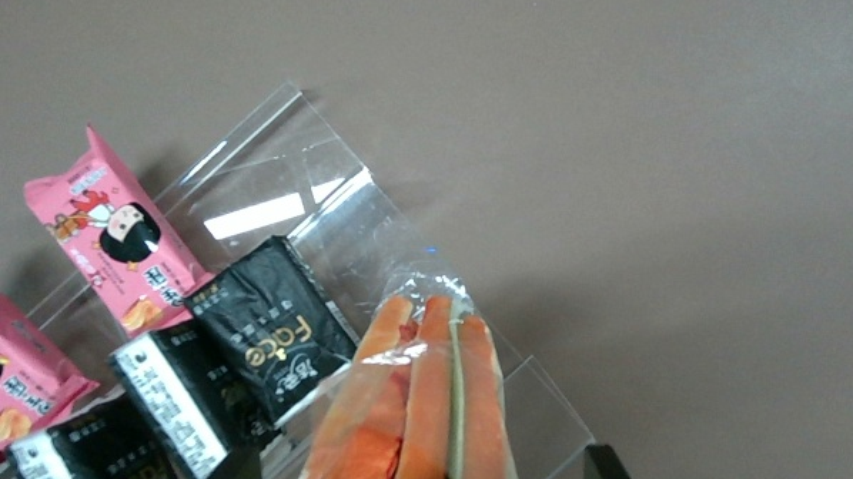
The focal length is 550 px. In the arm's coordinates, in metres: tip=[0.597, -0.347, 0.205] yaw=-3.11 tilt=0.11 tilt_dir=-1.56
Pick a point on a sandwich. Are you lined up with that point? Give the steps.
Sandwich: pixel (415, 419)
Spot straight below the gripper: (428, 451)
Error right in the image ~ -0.004 m
Error up in the image ~ 0.011 m
Image right, in the arm's axes = (cos(yaw), sin(yaw)) = (cos(-3.11), sin(-3.11)) = (-1.000, -0.032)
Image up, in the arm's axes = (-sin(yaw), cos(yaw)) = (0.032, -1.000)
Move = error right * image right + error up * image up = -0.004 * (-1.000, -0.032) + 0.011 * (0.032, -1.000) = (0.004, -0.011) m
Target = tip + move = (0.597, -0.347) + (0.004, -0.011) = (0.601, -0.358) m
Length of the move = sqrt(0.004**2 + (-0.011)**2) = 0.012 m
Lined up (within 0.02 m)? 0.012 < 0.02, so yes
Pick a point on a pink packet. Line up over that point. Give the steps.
Pink packet: pixel (113, 228)
Spot straight below the gripper: (428, 451)
Error right in the image ~ -0.180 m
Error up in the image ~ 0.074 m
Image right, in the arm's axes = (cos(yaw), sin(yaw)) = (cos(-3.11), sin(-3.11)) = (-1.000, -0.032)
Image up, in the arm's axes = (-sin(yaw), cos(yaw)) = (0.032, -1.000)
Move = error right * image right + error up * image up = -0.180 * (-1.000, -0.032) + 0.074 * (0.032, -1.000) = (0.182, -0.068) m
Target = tip + move = (0.597, -0.347) + (0.182, -0.068) = (0.779, -0.415) m
Length of the move = sqrt(0.182**2 + (-0.068)**2) = 0.194 m
Lined up already (within 0.02 m)? 0.194 >= 0.02, so no
